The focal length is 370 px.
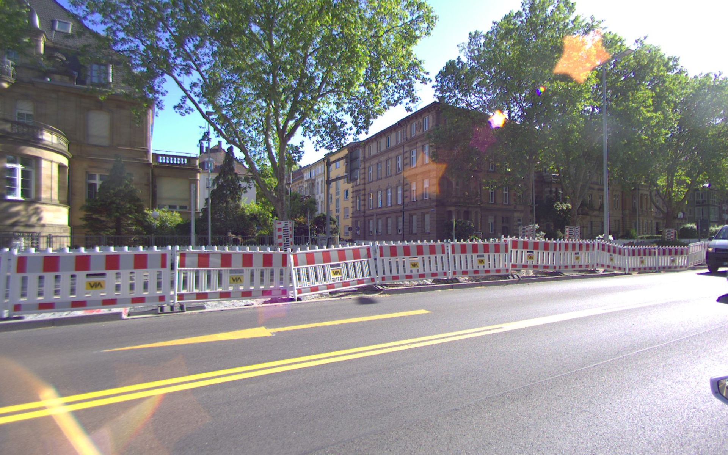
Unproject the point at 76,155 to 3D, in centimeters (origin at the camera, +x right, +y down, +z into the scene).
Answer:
(-1888, -466, 2423)

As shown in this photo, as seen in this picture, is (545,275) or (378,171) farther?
(378,171)

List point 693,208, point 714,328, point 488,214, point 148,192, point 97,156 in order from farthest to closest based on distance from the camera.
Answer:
point 693,208 → point 488,214 → point 148,192 → point 97,156 → point 714,328

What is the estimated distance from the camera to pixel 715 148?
43.5 metres

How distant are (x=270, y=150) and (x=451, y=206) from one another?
70.0 feet

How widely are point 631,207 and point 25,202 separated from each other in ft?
239

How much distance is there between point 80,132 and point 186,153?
642 cm

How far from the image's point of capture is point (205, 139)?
794 inches

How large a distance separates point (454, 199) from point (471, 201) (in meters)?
2.59

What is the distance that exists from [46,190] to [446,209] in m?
32.3

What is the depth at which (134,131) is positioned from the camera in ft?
85.8

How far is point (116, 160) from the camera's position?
69.9 feet

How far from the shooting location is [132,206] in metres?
21.3

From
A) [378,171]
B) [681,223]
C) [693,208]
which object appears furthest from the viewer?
[693,208]

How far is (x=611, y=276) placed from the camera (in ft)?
39.1

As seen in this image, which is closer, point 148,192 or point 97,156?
point 97,156

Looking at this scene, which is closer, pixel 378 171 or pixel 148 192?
pixel 148 192

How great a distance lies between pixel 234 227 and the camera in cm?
2332

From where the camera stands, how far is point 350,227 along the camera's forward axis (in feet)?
186

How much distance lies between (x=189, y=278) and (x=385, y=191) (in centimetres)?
3484

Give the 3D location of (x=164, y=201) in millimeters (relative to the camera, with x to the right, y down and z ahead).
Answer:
(-15124, -2053, 27903)

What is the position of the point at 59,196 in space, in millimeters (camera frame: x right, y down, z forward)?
(-19309, -2025, 23458)

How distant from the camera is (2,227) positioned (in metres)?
19.2
